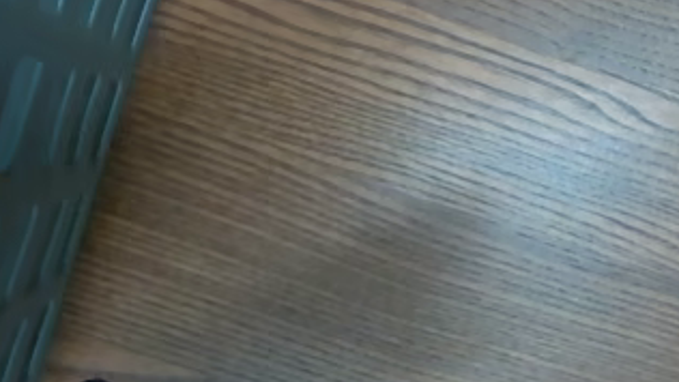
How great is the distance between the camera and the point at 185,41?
0.287 m

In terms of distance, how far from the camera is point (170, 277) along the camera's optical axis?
29.2cm

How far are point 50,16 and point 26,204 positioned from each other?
0.183ft

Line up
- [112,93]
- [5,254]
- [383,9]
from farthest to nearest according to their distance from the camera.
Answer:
[383,9]
[112,93]
[5,254]

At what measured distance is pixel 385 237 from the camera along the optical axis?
28.3cm

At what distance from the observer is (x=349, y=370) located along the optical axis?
0.287 m

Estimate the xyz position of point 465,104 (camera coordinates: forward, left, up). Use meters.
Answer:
(0.278, -0.051, 0.035)

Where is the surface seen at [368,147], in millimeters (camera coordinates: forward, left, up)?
(282, -13, 18)

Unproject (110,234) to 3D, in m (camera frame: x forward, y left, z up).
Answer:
(0.294, 0.086, -0.017)

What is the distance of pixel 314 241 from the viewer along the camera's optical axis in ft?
0.938

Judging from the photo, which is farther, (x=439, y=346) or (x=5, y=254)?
(x=439, y=346)

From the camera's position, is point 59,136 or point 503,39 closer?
point 59,136

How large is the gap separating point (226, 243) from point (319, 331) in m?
0.050

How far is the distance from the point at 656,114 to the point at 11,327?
0.242m

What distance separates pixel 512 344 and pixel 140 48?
0.604 ft

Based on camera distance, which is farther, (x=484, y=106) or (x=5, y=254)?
(x=484, y=106)

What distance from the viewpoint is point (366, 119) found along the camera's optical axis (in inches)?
11.10

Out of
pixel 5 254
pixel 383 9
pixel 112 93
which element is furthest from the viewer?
pixel 383 9

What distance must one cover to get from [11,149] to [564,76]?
0.635 ft

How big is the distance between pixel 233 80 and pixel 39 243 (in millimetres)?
93

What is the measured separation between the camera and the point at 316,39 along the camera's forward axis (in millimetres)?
282

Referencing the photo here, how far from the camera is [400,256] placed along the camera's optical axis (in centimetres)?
28.3

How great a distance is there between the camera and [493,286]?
280 mm
